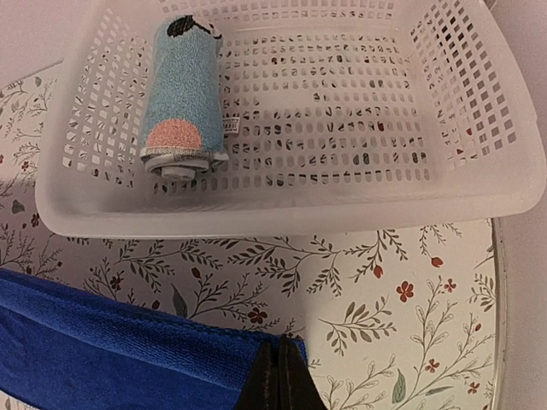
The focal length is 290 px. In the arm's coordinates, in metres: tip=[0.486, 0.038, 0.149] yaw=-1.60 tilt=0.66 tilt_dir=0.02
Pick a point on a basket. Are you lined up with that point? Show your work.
Basket: at (386, 111)
Spot straight below the gripper: (286, 303)
Gap right in the picture ≈ 0.102 m
Gap up in the picture ≈ 0.169 m
Picture right, in the arm's axes = (cos(yaw), sin(yaw)) = (cos(-1.60), sin(-1.60)) = (-0.029, -1.000)
Picture up, in the arm's axes = (-sin(yaw), cos(yaw)) = (1.000, -0.029)
Move = gap right · picture right + gap up · picture up = 0.102 · (-0.029, -1.000) + 0.169 · (1.000, -0.029) = (0.166, -0.107) m
Target = tip + move = (0.486, 0.038) + (0.166, -0.107) = (0.652, -0.069) m
Distance to move = √(0.166² + (-0.107)²) = 0.197 m
Lined up (within 0.02 m)? 0.197 ≥ 0.02, so no
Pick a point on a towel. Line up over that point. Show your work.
Towel: at (183, 131)
Spot straight below the gripper: (286, 303)
Gap right in the picture ≈ -0.069 m
Gap up in the picture ≈ 0.126 m
Picture right, in the arm's axes = (cos(yaw), sin(yaw)) = (cos(-1.60), sin(-1.60)) = (-0.029, -1.000)
Picture up, in the arm's axes = (-sin(yaw), cos(yaw)) = (1.000, -0.029)
Move = gap right · picture right + gap up · picture up = -0.069 · (-0.029, -1.000) + 0.126 · (1.000, -0.029) = (0.128, 0.065) m
Target = tip + move = (0.486, 0.038) + (0.128, 0.065) = (0.614, 0.103) m
Distance to move = √(0.128² + 0.065²) = 0.144 m
Already lined up (within 0.02 m)? 0.144 ≥ 0.02, so no
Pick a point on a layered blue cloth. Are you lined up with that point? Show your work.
Layered blue cloth: at (79, 349)
Spot straight below the gripper: (286, 303)
Gap right in the picture ≈ -0.212 m
Gap up in the picture ≈ -0.061 m
Picture right, in the arm's axes = (cos(yaw), sin(yaw)) = (cos(-1.60), sin(-1.60)) = (-0.029, -1.000)
Picture up, in the arm's axes = (-sin(yaw), cos(yaw)) = (1.000, -0.029)
Move = gap right · picture right + gap up · picture up = -0.212 · (-0.029, -1.000) + (-0.061) · (1.000, -0.029) = (-0.055, 0.214) m
Target = tip + move = (0.486, 0.038) + (-0.055, 0.214) = (0.431, 0.252) m
Distance to move = √((-0.055)² + 0.214²) = 0.221 m
Lined up (within 0.02 m)? 0.221 ≥ 0.02, so no
